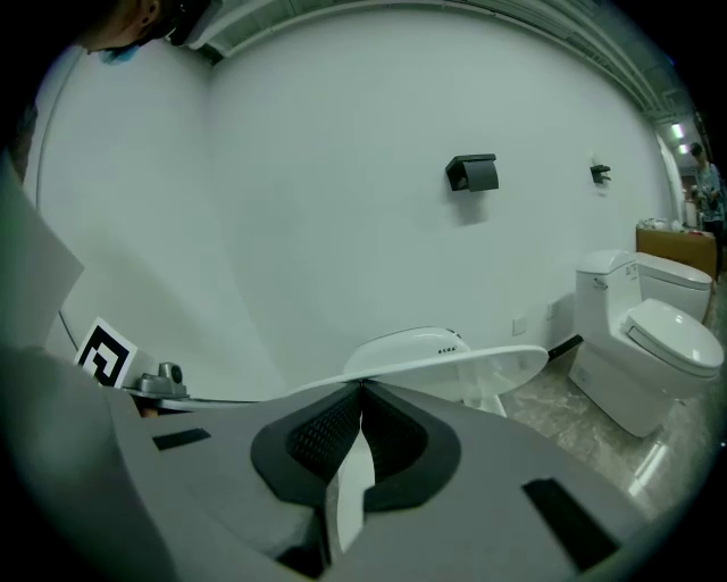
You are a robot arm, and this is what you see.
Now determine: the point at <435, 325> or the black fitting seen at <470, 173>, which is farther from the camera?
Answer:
the point at <435, 325>
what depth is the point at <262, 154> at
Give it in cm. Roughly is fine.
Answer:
59 centimetres
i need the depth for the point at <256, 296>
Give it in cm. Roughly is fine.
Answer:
76 centimetres
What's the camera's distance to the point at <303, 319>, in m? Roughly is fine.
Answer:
0.76 metres
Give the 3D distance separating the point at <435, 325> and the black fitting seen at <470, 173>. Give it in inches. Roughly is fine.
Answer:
24 inches
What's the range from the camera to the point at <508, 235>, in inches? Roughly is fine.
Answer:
23 inches
